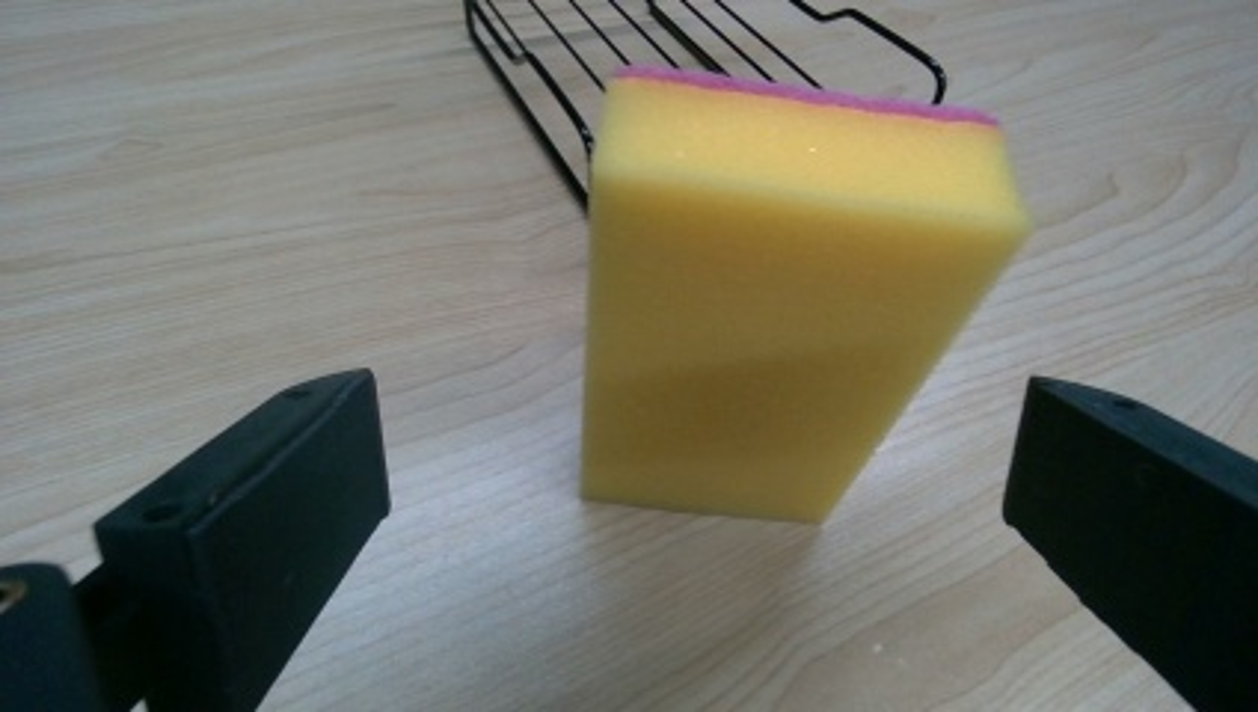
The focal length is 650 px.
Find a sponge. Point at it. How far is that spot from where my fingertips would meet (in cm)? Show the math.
Where the fingertips would meet: pixel (684, 399), depth ≈ 11.4 cm
Sponge: pixel (787, 298), depth ≈ 11.4 cm
Ahead = object depth - fingertip depth = 11.4 - 11.4 = 0.0 cm
Right of the fingertips ≈ 1.8 cm
Down from the fingertips ≈ -1.8 cm
Distance = √(ahead² + right² + down²) = √(0.0² + 1.8² + (-1.8)²) = 2.5 cm
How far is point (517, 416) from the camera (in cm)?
19.6
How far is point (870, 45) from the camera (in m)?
0.362
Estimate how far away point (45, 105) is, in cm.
26.6
